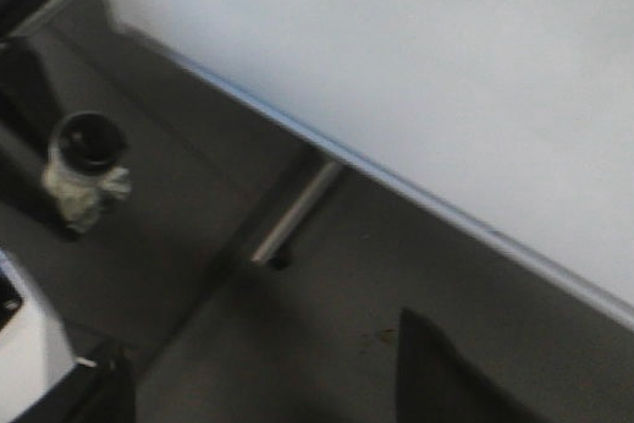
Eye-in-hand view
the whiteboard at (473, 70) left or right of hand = Right.
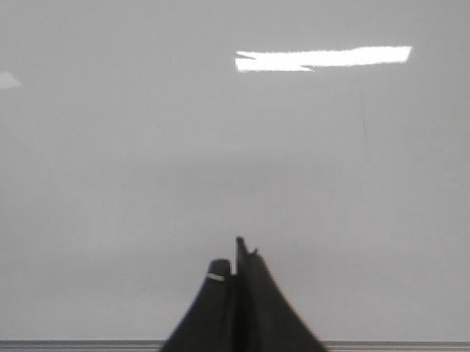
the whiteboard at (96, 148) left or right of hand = Left.
